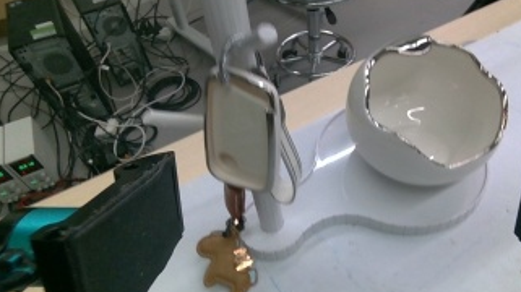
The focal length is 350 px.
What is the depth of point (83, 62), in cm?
128.7
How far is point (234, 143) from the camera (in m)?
0.191
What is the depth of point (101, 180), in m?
0.383
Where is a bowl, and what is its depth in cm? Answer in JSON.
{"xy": [426, 99], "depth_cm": 34.9}
